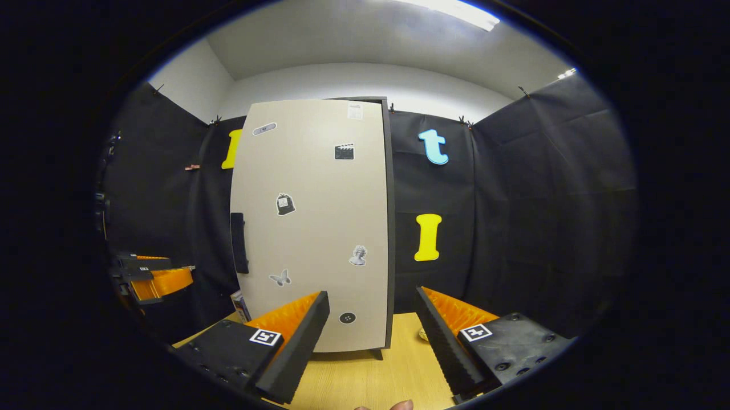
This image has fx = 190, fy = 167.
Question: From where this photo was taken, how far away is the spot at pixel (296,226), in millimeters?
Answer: 313 millimeters

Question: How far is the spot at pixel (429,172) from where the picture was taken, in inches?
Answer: 37.4 inches

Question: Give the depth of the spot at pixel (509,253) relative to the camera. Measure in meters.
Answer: 0.670 meters

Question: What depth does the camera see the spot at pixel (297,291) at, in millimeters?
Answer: 304 millimeters

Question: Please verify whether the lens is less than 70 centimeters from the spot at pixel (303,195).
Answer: Yes

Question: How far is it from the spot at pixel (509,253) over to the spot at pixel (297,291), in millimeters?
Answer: 913 millimeters

